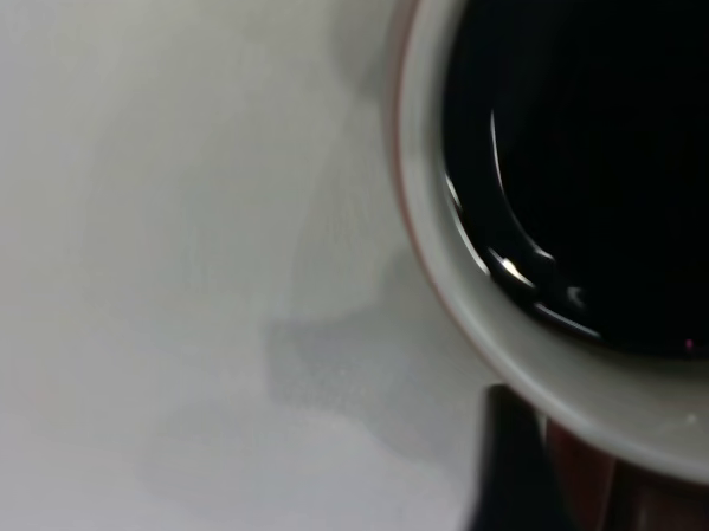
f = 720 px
<question>How much farther from the viewer is pixel column 86, row 509 than pixel column 206, row 6 (centimetres)? Roughly is fine.</question>
<answer>~5 centimetres</answer>
<question>How much farther from the viewer is pixel column 313, row 484 than pixel column 271, row 89 (centimetres)? Roughly is fine.</question>
<answer>~3 centimetres</answer>
<question>Camera distance of pixel column 214, row 103 (centimetres)? Roughly is fine.</question>
<answer>~18 centimetres</answer>
<question>Find the depth of pixel column 78, row 134. Give it in centimetres. Roughly is fine.</question>
<answer>~19 centimetres</answer>
<question>If you measured straight from pixel column 387, row 31 to pixel column 271, row 89 with a ruler, what would you get (centimetres)? Roughly is fine.</question>
<answer>~3 centimetres</answer>
<question>How far does pixel column 387, row 31 lie from the point of view of this shot (centimetres)? Roughly is fine.</question>
<answer>~17 centimetres</answer>
